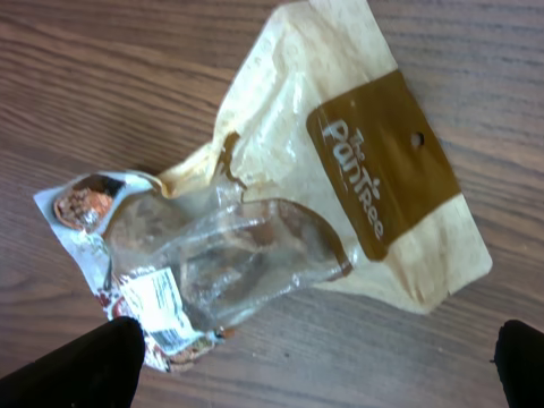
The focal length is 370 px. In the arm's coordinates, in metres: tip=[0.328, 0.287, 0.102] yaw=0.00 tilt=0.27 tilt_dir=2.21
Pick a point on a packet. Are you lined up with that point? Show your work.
Packet: pixel (314, 202)
Where the gripper would land: (347, 253)
Offset right in the image ≈ -0.015 m
Offset up in the image ≈ 0.021 m
Image right, in the arm's axes = (cos(yaw), sin(yaw)) = (cos(0.00), sin(0.00)) = (1.000, 0.000)
Image up, in the arm's axes = (-sin(yaw), cos(yaw)) = (0.000, 1.000)
Move = offset right × image right + offset up × image up = -0.015 × (1.000, 0.000) + 0.021 × (0.000, 1.000) = (-0.015, 0.021) m
Goal = tip + move = (0.328, 0.287) + (-0.015, 0.021) = (0.313, 0.308) m
Length of the move = √((-0.015)² + 0.021²) = 0.026 m
Lined up (within 0.02 m)? 0.026 ≥ 0.02, so no
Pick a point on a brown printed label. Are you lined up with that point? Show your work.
Brown printed label: pixel (384, 162)
Where the gripper would land: (347, 253)
Offset right in the image ≈ 0.014 m
Offset up in the image ≈ 0.038 m
Image right, in the arm's axes = (cos(yaw), sin(yaw)) = (cos(0.00), sin(0.00)) = (1.000, 0.000)
Image up, in the arm's axes = (-sin(yaw), cos(yaw)) = (0.000, 1.000)
Move = offset right × image right + offset up × image up = 0.014 × (1.000, 0.000) + 0.038 × (0.000, 1.000) = (0.014, 0.038) m
Goal = tip + move = (0.328, 0.287) + (0.014, 0.038) = (0.342, 0.325) m
Length of the move = √(0.014² + 0.038²) = 0.040 m
Lined up (within 0.02 m)? 0.040 ≥ 0.02, so no
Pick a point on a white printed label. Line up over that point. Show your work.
White printed label: pixel (150, 290)
Where the gripper would land: (347, 253)
Offset right in the image ≈ -0.106 m
Offset up in the image ≈ -0.032 m
Image right, in the arm's axes = (cos(yaw), sin(yaw)) = (cos(0.00), sin(0.00)) = (1.000, 0.000)
Image up, in the arm's axes = (-sin(yaw), cos(yaw)) = (0.000, 1.000)
Move = offset right × image right + offset up × image up = -0.106 × (1.000, 0.000) + (-0.032) × (0.000, 1.000) = (-0.106, -0.032) m
Goal = tip + move = (0.328, 0.287) + (-0.106, -0.032) = (0.222, 0.255) m
Length of the move = √((-0.106)² + (-0.032)²) = 0.111 m
Lined up to begin with (within 0.02 m)? 0.111 ≥ 0.02, so no
